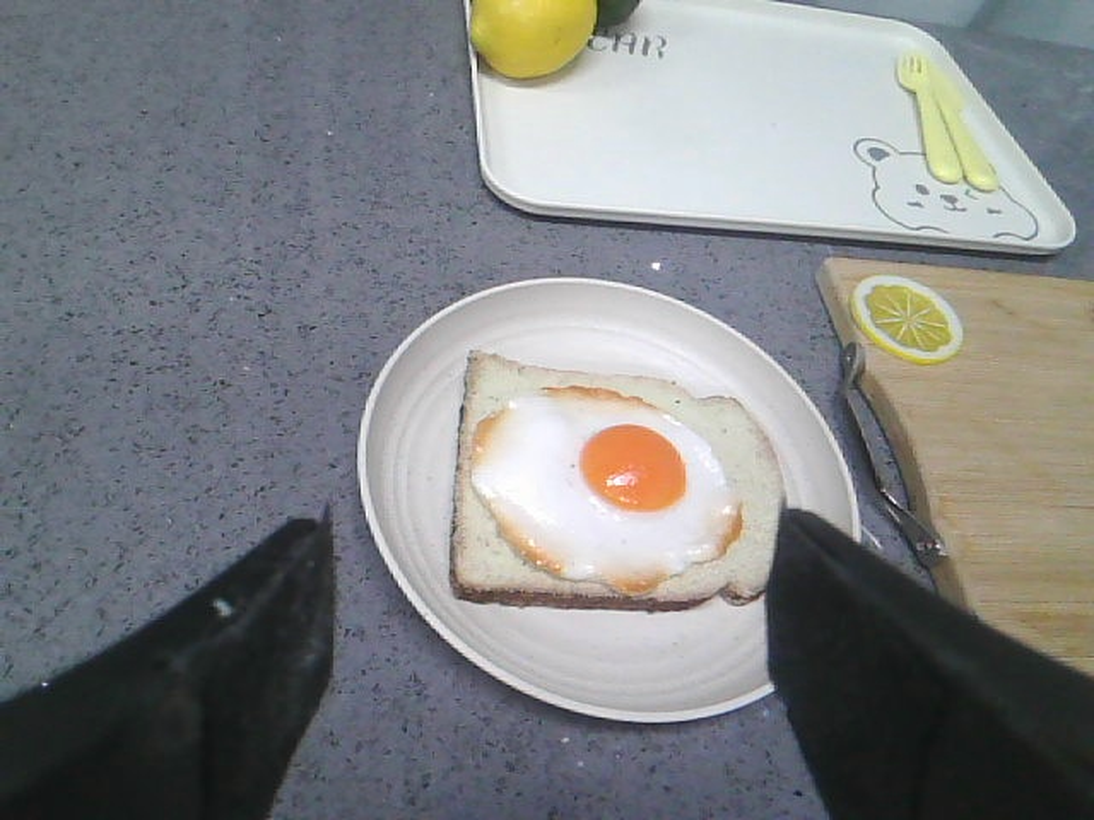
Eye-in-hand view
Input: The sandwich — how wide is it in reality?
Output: Around 13.1 cm across.
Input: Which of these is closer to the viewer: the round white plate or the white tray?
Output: Pretty sure it's the round white plate.
